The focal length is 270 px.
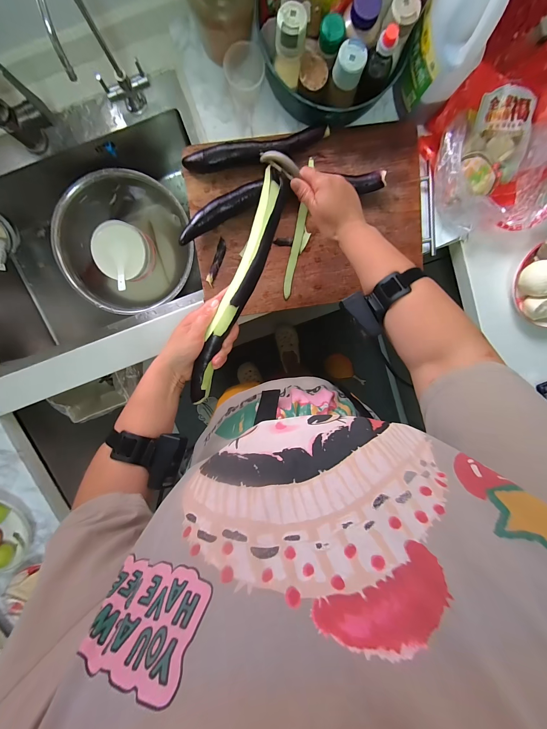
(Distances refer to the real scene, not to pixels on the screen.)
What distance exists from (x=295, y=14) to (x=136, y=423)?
67.0 centimetres

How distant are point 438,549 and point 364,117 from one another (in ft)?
2.596

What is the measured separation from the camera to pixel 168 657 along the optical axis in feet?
0.495

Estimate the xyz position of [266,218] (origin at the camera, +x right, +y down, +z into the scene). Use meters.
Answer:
(-0.010, -0.226, 0.410)

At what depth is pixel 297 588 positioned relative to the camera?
17.3 centimetres

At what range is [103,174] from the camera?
61.2 cm

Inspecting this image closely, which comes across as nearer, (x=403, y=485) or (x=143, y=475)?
(x=403, y=485)

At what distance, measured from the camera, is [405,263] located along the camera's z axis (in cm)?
36.1

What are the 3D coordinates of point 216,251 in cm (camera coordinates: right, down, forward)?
(-12.2, -24.4, 57.1)

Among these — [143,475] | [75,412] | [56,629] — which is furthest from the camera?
[75,412]

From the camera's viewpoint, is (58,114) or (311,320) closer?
(58,114)

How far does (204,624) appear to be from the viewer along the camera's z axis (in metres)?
0.163

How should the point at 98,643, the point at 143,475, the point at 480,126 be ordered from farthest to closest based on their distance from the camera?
1. the point at 480,126
2. the point at 143,475
3. the point at 98,643

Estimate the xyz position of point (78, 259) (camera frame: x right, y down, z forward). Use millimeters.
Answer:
(-492, -266, 669)

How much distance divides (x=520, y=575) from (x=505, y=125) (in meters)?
0.779

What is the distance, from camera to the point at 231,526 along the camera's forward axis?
0.209m

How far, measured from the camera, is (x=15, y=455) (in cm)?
65.3

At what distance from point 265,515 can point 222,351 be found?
250 mm

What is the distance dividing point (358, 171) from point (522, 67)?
1.185 feet

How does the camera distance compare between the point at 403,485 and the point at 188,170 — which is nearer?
the point at 403,485

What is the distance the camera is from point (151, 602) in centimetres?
18.3

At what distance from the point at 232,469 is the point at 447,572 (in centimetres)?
17.6

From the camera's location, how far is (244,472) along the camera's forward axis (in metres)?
0.251
